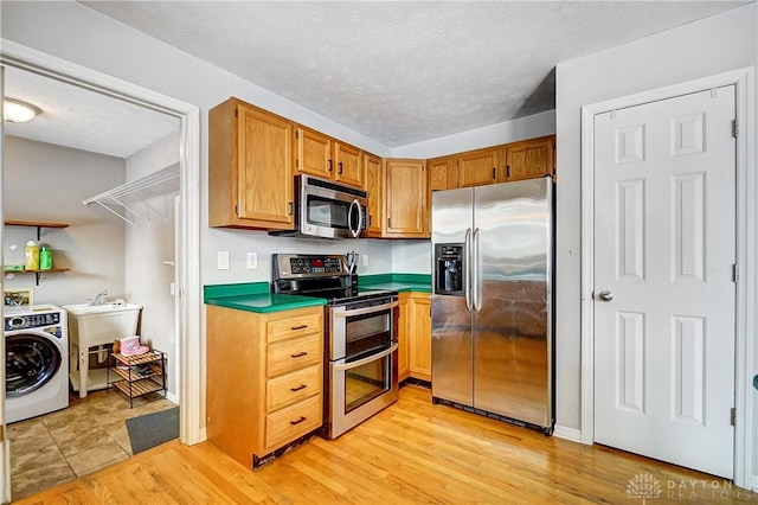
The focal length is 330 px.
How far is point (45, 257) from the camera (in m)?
3.275
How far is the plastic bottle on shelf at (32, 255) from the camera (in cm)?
320.7
